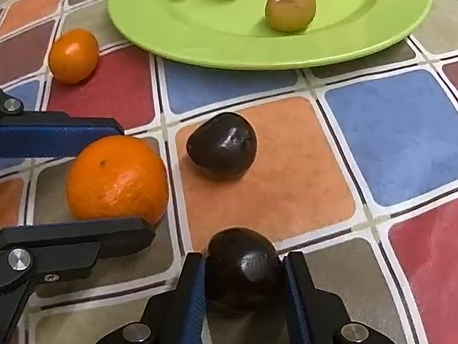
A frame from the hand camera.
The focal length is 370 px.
Query: teleop here, will the dark fruit seen at column 223, row 146 fit between the pads at 1 cm open? Reply YES or NO.
Result: NO
Query: Which is nearest the camera out of the orange seen at column 117, row 179 and the green plate seen at column 373, row 6?
Result: the orange
